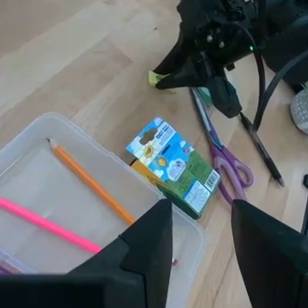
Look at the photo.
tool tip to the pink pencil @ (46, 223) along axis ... 13.9 cm.
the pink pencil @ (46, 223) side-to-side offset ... Left 12.8 cm.
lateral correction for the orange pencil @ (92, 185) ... Left.
